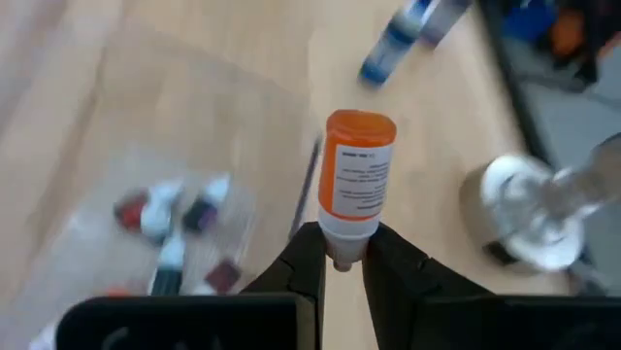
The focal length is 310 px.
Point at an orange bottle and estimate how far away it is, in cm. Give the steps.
Pixel: (358, 174)
Endpoints: (318, 186), (384, 195)
Apparent size = √((384 - 318)² + (195 - 186)²) = 67 px
Real size ≈ 1.7 cm
Distance from the camera = focal length × real size / apparent size = 310 × 1.7 / 67 = 7.9 cm
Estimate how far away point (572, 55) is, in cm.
212.5
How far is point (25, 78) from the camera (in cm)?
23.8
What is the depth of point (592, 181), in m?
0.247
